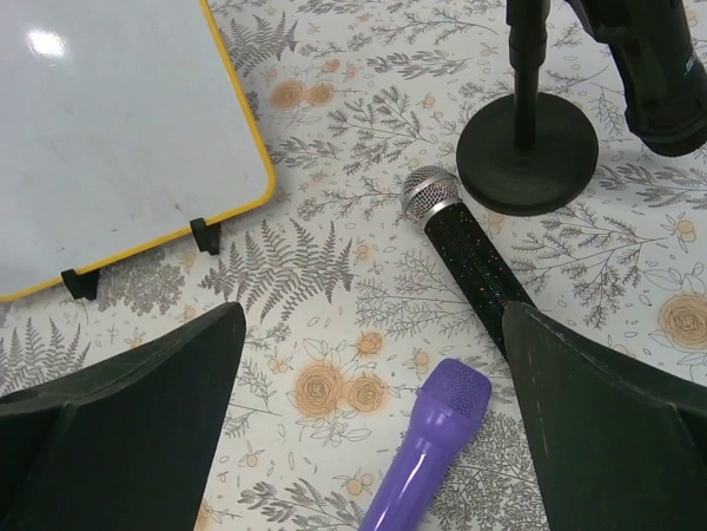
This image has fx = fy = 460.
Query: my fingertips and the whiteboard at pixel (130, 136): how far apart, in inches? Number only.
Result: 14.9
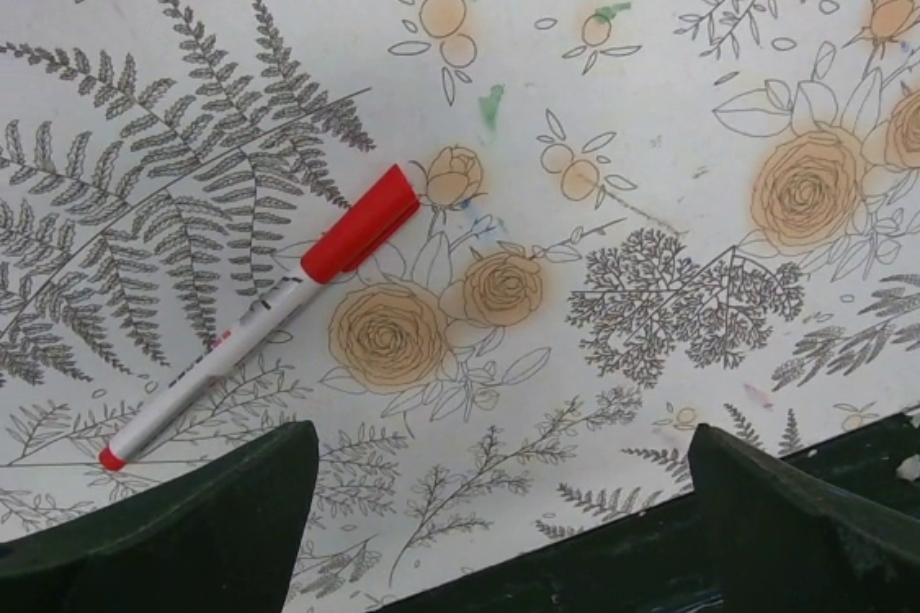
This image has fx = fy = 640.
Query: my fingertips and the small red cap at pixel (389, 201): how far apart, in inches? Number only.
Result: 3.2
